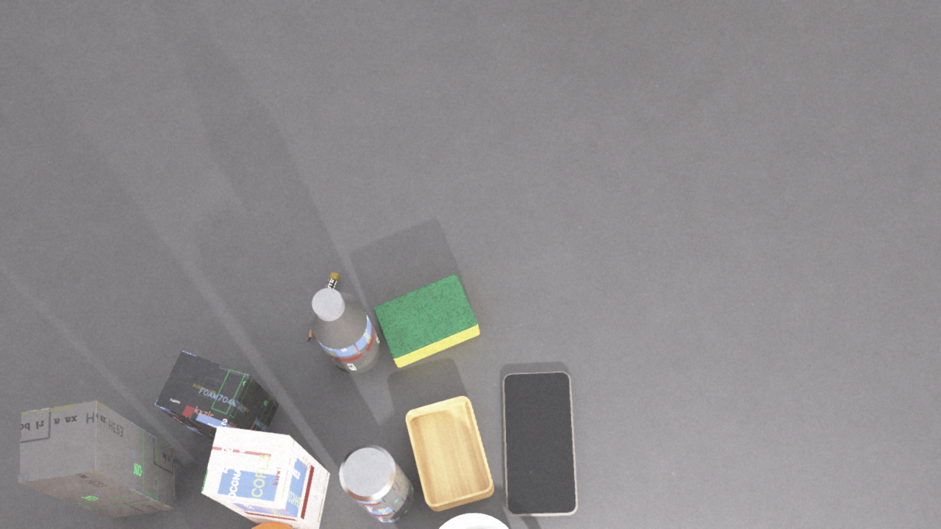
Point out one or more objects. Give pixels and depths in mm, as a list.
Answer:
- tray [449, 453]: 1091 mm
- sponge [426, 320]: 1113 mm

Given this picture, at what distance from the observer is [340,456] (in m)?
1.103

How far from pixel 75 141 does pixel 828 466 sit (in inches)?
37.55

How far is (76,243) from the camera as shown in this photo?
1.230 metres

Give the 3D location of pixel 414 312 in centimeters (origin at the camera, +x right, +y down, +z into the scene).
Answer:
(-6.0, 5.2, 111.8)

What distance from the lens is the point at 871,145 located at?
46.77 inches

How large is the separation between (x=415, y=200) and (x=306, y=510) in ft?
1.261

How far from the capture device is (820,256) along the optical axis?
114.2 centimetres

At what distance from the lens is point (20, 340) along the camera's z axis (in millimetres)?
1188

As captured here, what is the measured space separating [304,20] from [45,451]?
64.7 centimetres

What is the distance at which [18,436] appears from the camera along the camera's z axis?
1.144 metres

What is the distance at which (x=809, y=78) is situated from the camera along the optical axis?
48.35 inches

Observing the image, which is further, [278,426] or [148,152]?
[148,152]

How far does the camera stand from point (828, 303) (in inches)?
44.11

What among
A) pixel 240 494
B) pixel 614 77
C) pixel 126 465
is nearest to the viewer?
pixel 240 494

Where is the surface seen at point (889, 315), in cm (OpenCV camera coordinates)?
(44.9, 5.5, 110.9)

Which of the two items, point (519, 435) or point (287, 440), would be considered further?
point (519, 435)

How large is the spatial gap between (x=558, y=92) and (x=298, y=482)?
0.561m
